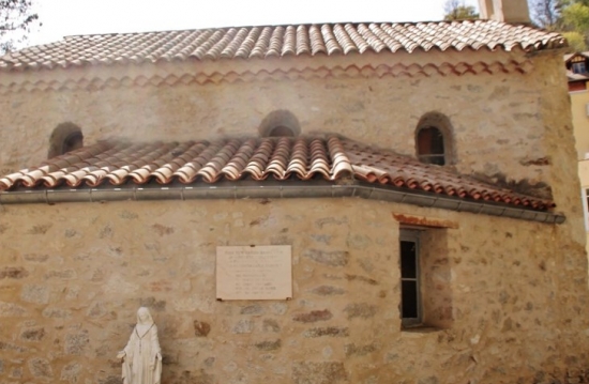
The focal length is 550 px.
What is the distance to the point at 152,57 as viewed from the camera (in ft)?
29.1

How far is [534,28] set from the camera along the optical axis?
1045 centimetres

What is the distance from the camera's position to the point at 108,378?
19.7 feet

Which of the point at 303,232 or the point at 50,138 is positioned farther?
the point at 50,138

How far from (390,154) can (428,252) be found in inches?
73.7

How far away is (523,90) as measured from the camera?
29.7 ft

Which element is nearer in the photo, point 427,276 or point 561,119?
point 427,276

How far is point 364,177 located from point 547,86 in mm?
4755

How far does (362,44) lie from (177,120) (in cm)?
336

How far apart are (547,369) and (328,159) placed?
4501mm

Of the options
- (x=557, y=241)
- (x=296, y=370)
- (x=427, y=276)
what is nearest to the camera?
(x=296, y=370)

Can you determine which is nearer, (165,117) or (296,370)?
(296,370)

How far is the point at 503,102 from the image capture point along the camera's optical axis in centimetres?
901

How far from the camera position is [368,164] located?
7.04 metres

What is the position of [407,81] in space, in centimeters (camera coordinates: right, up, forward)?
(180, 176, 893)

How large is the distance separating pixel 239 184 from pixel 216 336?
1.66 meters

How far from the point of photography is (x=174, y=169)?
6.59 meters

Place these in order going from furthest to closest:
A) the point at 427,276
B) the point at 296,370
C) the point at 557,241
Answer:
the point at 557,241 > the point at 427,276 > the point at 296,370

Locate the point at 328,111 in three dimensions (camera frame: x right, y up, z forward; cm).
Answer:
(53, 127, 879)

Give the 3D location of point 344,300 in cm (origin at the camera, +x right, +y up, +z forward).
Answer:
(53, -116, 597)

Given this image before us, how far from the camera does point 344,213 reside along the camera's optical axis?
6.12 m

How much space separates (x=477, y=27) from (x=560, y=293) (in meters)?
5.34

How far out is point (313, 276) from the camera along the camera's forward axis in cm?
600
